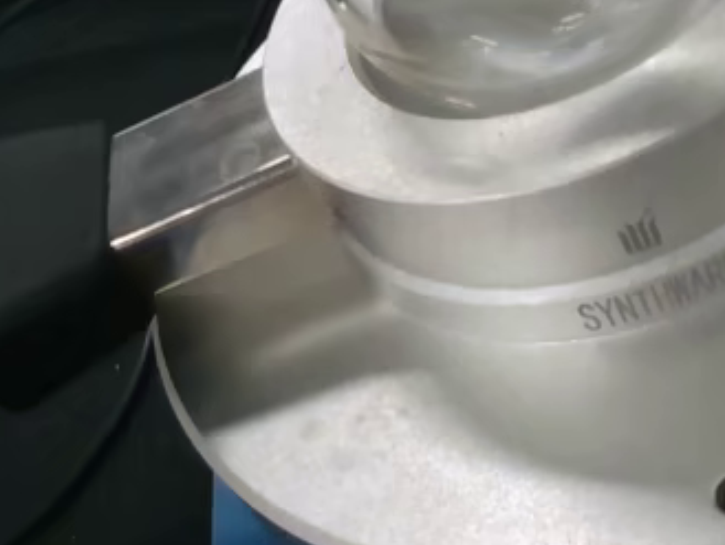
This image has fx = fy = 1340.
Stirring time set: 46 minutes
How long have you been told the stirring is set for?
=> The stirring is set for 46 minutes.
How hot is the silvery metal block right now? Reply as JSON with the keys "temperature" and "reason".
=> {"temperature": null, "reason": "The photo can't show how hot the metal is."}
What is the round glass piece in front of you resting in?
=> It is sitting in a round, silvery metal holder with a wide flat rim.
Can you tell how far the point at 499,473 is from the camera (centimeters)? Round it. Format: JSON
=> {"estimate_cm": 16}
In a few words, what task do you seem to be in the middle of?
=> Possibly handling lab glassware in a metal holder
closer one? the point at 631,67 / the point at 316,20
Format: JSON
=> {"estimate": "point at 631,67"}
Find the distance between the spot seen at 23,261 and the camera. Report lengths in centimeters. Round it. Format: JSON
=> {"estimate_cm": 19}
